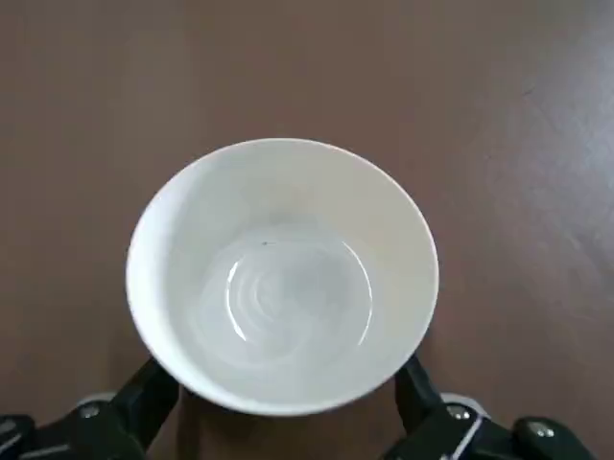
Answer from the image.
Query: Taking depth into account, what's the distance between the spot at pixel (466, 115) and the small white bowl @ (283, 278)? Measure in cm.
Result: Around 17.4 centimetres.
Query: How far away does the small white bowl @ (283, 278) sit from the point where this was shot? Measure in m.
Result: 0.188 metres or so.
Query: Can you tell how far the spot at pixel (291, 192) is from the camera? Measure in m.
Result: The camera is 0.192 metres from the spot at pixel (291, 192).
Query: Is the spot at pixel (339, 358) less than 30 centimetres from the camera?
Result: Yes
